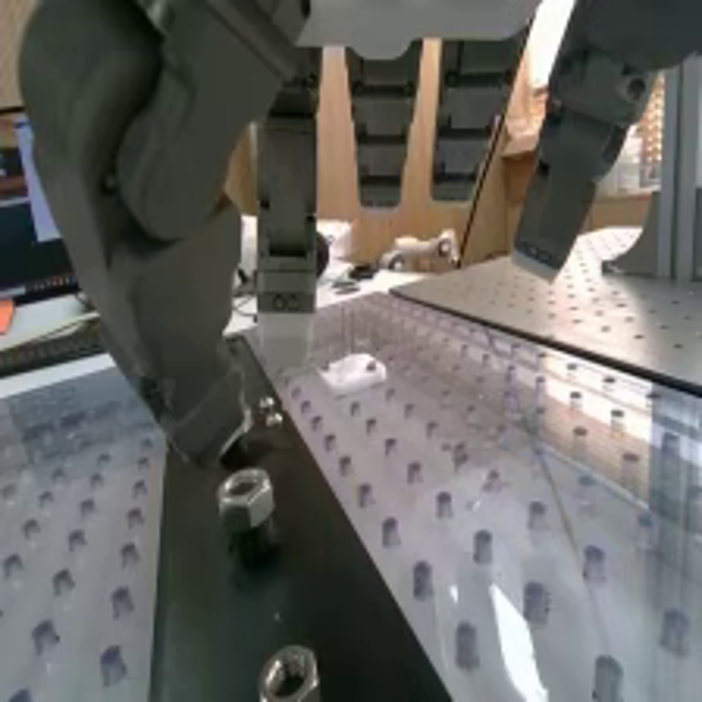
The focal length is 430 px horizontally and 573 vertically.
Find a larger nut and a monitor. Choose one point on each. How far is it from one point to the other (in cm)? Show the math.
Larger nut: at (246, 499), depth: about 14.8 cm
Monitor: at (36, 261), depth: about 96.1 cm
Difference across the image: about 70.9 cm
Depth difference = 96.1 - 14.8 = 81.3 cm
Total distance = sqrt(difference across the image^2 + depth difference^2) = sqrt(70.9^2 + 81.3^2) = 107.9 cm
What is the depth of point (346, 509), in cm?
18.0
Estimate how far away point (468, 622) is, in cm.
12.5
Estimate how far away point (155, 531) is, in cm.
18.9
